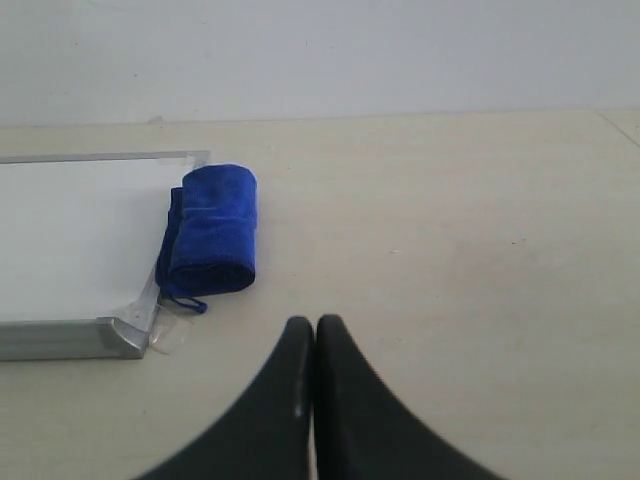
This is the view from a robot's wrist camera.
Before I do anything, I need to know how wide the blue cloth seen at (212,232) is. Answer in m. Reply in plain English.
To grasp the blue cloth seen at (212,232), the gripper must open about 0.080 m.
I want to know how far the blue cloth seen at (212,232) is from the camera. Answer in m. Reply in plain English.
The distance between the lens and the blue cloth seen at (212,232) is 0.396 m.
